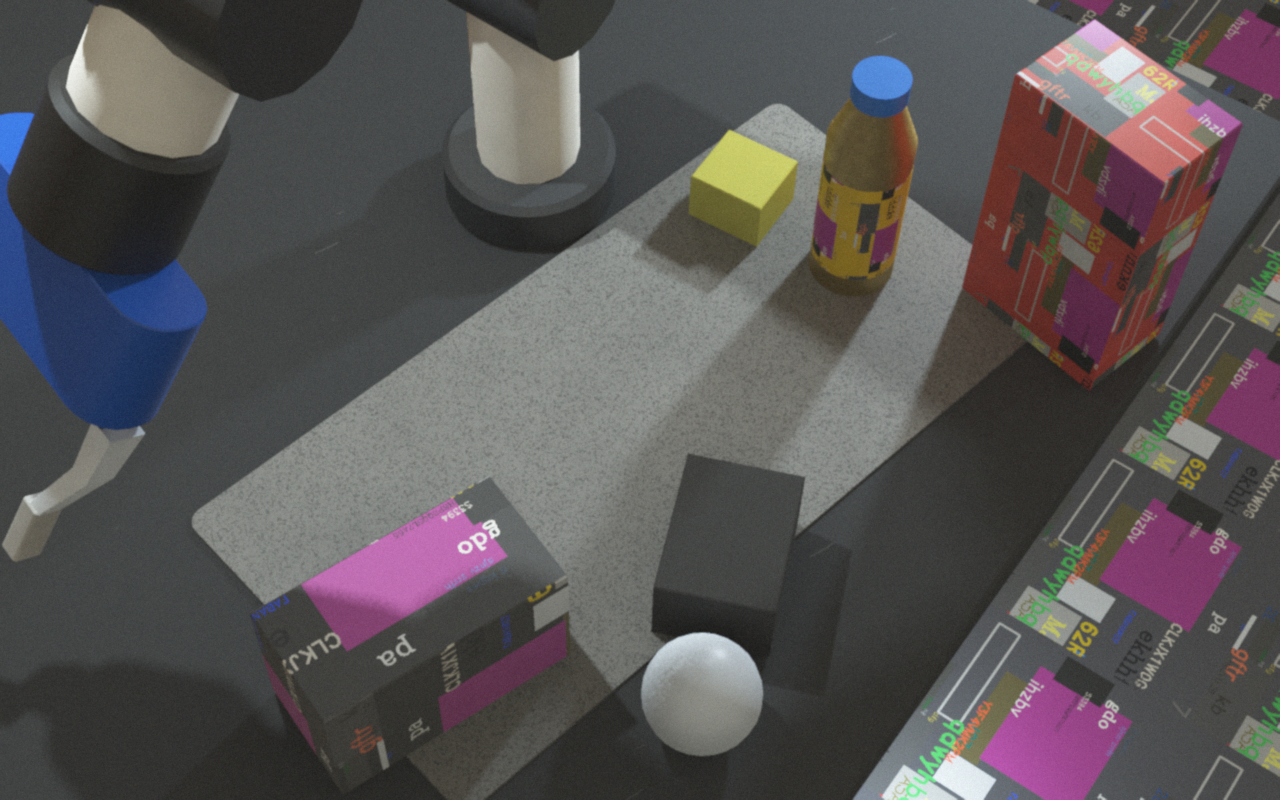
[request] Estimate depth: the block near (742, 187).
(a) 1.77 meters
(b) 1.06 meters
[reply] (b) 1.06 meters
[request] Range to the ball near (702, 694)?
(a) 0.86 meters
(b) 0.55 meters
(c) 2.11 meters
(d) 1.35 meters
[reply] (a) 0.86 meters
[request] Depth reading at the box near (1095, 201)?
(a) 2.26 meters
(b) 1.45 meters
(c) 0.60 meters
(d) 0.93 meters
[reply] (d) 0.93 meters
[request] I'd like the distance from the camera to the point at (512, 437).
(a) 1.00 meters
(b) 5.16 meters
(c) 2.99 meters
(d) 1.73 meters
[reply] (a) 1.00 meters
